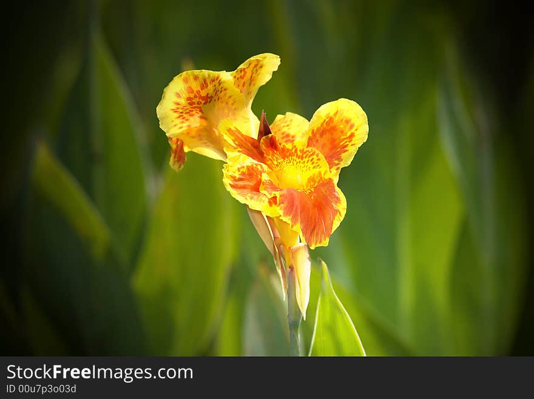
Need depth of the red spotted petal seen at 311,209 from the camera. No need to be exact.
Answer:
~33 cm.
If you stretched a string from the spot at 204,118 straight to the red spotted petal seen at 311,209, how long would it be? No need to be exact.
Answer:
~6 cm.
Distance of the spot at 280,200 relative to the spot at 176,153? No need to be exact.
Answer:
~6 cm.
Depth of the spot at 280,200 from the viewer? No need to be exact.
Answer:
~33 cm.
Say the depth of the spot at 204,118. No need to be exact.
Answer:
~36 cm.
